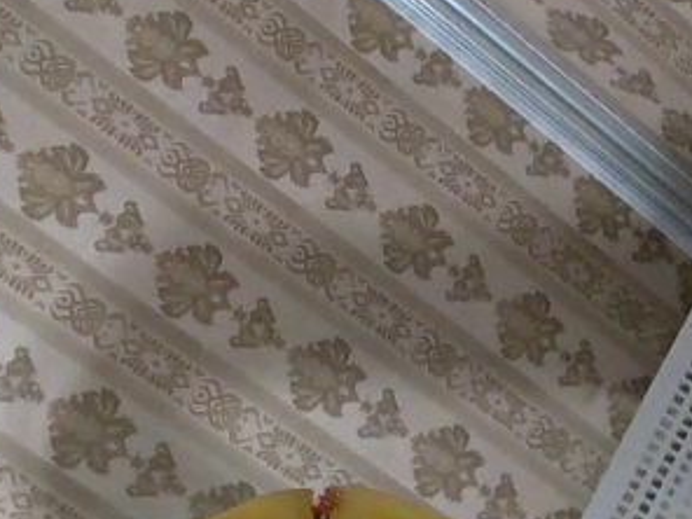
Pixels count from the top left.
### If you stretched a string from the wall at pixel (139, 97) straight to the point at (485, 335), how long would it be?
36.5 centimeters

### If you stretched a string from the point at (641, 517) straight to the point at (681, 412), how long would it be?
8.3 centimeters

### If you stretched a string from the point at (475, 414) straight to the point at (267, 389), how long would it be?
19.0 centimeters

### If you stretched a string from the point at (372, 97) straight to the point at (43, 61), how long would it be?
27.8 centimeters

